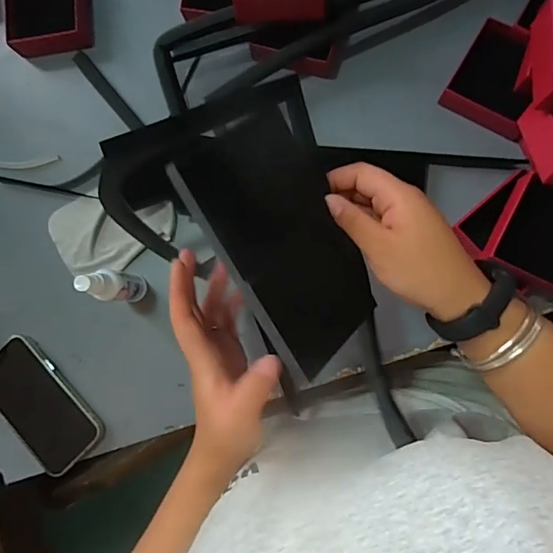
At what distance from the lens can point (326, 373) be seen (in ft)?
1.573

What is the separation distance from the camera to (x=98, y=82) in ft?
1.727

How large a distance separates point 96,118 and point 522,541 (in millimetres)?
532

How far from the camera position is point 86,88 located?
52.6cm

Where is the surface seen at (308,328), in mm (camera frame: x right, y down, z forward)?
(21, 35, 331)

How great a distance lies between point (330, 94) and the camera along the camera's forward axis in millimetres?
506

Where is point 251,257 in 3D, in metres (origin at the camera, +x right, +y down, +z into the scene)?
(-0.018, -0.014, 0.326)

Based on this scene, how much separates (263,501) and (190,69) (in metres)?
0.456

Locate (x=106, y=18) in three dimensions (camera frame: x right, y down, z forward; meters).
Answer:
(-0.206, -0.312, 0.535)

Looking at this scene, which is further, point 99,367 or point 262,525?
point 99,367

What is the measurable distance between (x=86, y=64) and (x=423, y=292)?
18.41 inches

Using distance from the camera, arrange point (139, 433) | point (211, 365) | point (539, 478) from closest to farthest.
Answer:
point (539, 478) < point (211, 365) < point (139, 433)

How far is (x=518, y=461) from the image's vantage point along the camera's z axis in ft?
0.872

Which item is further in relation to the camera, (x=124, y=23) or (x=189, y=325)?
(x=124, y=23)

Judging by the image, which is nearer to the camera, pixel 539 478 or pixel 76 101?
pixel 539 478

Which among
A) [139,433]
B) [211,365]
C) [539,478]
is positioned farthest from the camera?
[139,433]

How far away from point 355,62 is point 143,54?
0.248m

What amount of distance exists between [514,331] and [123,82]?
1.561ft

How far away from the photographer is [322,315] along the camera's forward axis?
0.335 metres

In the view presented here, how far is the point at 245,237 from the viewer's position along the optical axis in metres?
0.325

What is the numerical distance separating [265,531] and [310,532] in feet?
0.080

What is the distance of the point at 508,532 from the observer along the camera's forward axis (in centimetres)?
22.8

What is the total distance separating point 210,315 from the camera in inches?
14.55
